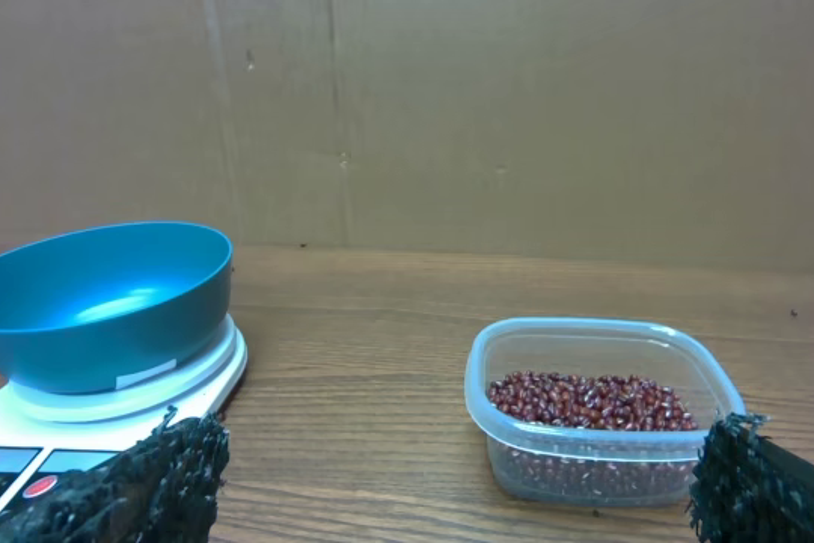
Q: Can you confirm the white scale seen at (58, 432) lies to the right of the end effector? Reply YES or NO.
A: NO
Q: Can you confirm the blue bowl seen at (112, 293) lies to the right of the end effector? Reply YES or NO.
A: NO
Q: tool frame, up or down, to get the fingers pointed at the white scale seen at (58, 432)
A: down
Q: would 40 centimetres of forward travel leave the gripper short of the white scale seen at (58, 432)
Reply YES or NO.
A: NO
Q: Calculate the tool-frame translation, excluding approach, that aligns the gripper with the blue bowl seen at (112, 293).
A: left: 29.7 centimetres / down: 11.5 centimetres
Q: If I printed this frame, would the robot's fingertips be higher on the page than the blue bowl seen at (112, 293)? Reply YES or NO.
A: NO
